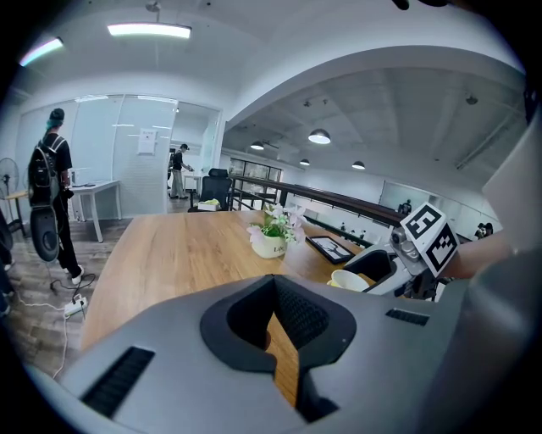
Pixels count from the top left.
Operator: From this vantage point, how far off is the spot at (x=287, y=157)?
Robot: The spot at (x=287, y=157) sits 19 ft from the camera.
Operator: Distance between the spot at (x=268, y=146) and the spot at (x=329, y=293) please
Robot: The actual distance between the spot at (x=268, y=146) and the spot at (x=329, y=293) is close to 21 ft.
Operator: Check if the spot at (x=265, y=236) is closer to camera than the spot at (x=329, y=293).
Robot: no
